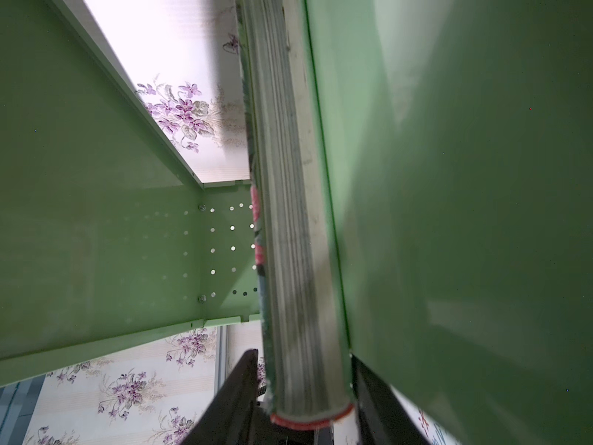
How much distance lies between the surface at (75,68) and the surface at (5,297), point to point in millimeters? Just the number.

146

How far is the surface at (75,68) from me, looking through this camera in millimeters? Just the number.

176

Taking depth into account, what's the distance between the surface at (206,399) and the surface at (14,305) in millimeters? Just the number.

806

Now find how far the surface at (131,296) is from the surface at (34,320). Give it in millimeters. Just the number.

83

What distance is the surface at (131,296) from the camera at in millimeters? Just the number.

213

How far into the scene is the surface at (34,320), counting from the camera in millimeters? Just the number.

130

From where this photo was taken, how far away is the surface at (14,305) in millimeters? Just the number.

123

